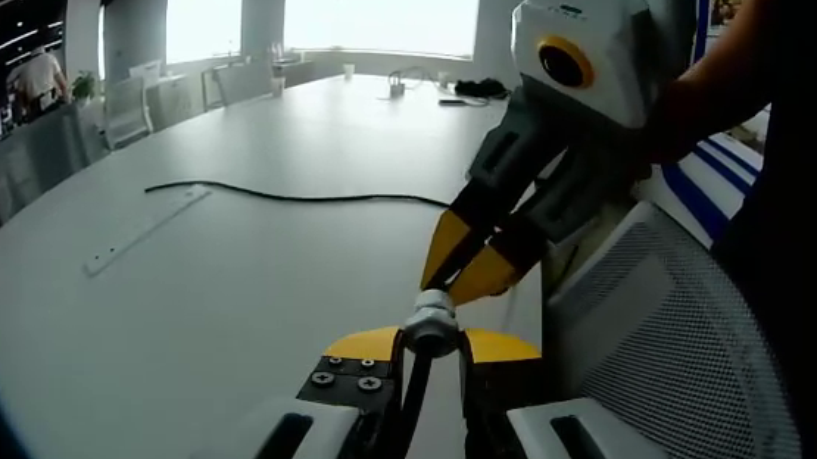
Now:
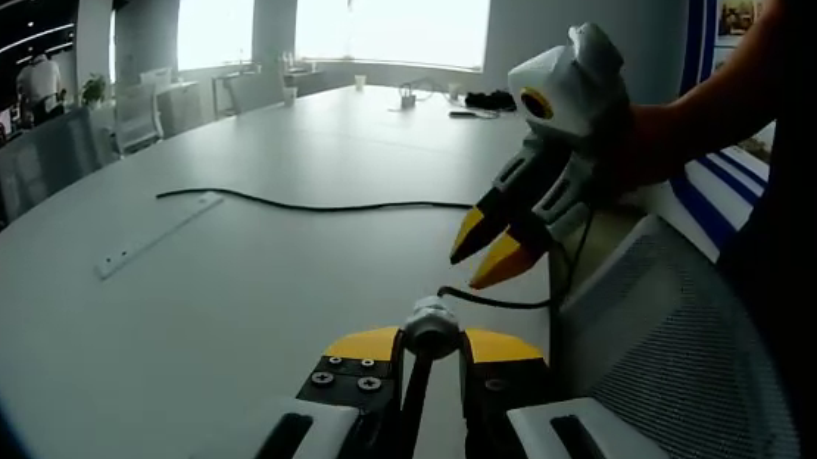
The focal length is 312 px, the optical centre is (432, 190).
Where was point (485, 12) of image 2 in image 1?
[475, 0]
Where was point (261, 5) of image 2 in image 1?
out of view
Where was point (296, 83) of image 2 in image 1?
[284, 73]
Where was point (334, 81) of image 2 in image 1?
[323, 71]
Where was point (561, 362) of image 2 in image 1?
[552, 356]
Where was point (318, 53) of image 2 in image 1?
[307, 44]
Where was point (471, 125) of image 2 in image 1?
[461, 113]
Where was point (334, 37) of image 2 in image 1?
[323, 27]
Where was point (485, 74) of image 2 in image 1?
[475, 62]
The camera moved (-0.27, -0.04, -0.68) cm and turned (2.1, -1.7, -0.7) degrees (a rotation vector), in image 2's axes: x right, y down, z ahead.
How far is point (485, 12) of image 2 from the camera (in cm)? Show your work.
Match in image 1: (475, 0)
Lens distortion: too large to triangulate
Depth ~ 210.5 cm
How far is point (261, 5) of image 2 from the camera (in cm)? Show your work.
Match in image 1: out of view, so can't triangulate
Depth ~ 261.5 cm
